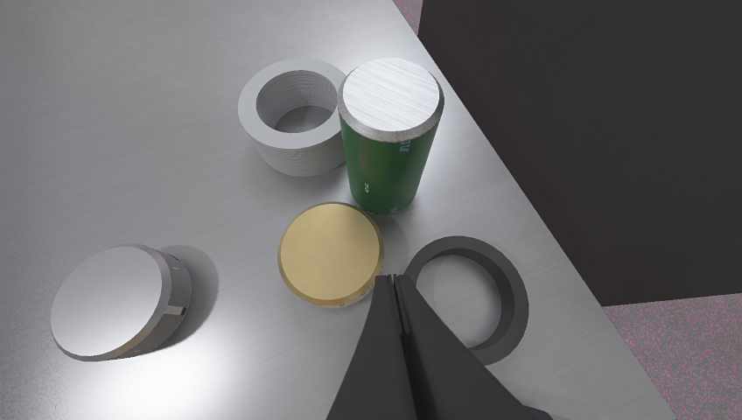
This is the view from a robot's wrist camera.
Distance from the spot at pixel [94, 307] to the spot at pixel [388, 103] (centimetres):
25
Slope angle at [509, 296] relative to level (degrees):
89
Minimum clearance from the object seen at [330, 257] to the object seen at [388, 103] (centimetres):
1
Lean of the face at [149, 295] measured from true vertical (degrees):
90
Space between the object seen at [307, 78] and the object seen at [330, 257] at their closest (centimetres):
5
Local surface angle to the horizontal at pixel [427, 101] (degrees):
0
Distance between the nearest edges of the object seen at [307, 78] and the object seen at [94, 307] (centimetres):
12
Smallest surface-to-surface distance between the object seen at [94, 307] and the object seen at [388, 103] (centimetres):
16
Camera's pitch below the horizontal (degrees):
67
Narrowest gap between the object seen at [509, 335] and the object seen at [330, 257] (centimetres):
2
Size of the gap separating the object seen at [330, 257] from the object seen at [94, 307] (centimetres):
8
